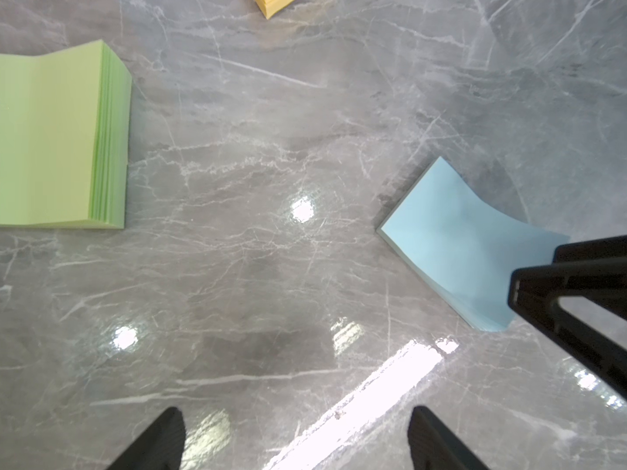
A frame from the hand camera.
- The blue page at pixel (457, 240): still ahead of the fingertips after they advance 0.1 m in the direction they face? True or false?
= False.
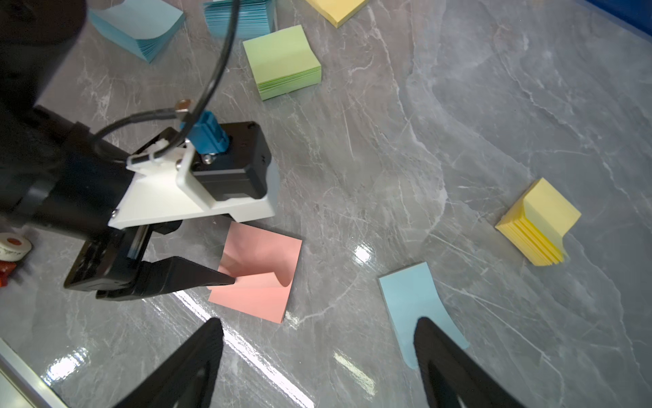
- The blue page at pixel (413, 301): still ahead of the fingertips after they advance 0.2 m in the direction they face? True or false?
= False.
